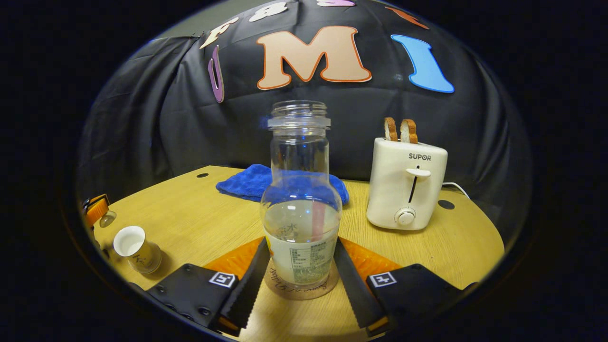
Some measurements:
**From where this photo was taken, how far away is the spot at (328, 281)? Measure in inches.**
5.2 in

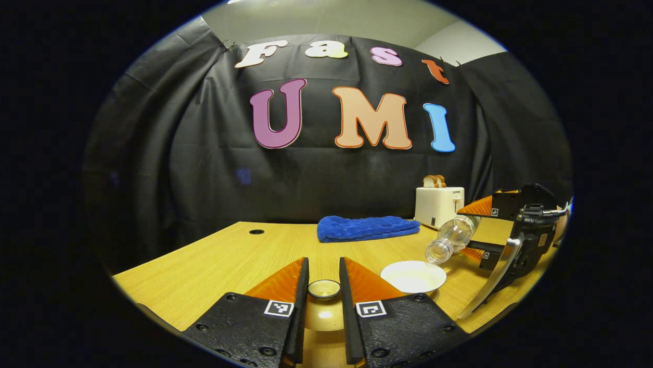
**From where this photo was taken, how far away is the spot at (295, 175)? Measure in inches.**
25.7 in

